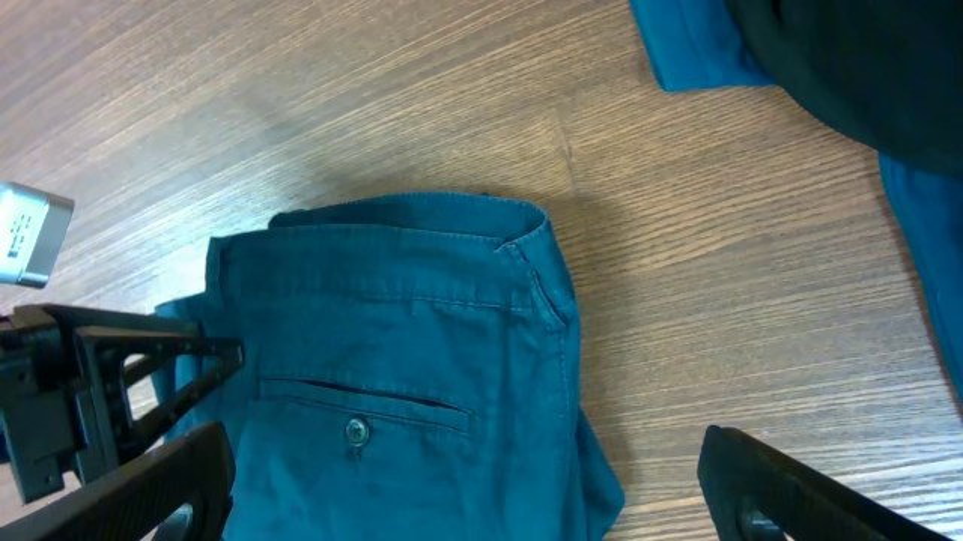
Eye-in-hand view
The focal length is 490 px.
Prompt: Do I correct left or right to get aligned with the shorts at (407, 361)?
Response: left

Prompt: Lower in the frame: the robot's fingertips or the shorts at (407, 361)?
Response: the robot's fingertips

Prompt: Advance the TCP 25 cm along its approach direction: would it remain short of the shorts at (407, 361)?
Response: no

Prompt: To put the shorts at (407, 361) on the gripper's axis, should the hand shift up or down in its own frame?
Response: down

